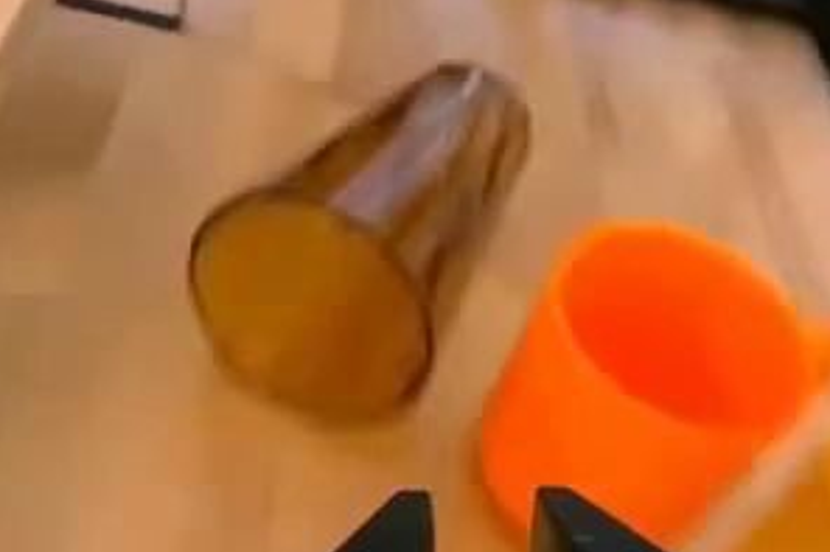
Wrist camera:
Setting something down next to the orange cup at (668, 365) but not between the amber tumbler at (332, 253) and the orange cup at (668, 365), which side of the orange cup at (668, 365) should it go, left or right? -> right
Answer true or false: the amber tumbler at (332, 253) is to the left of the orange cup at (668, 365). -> true
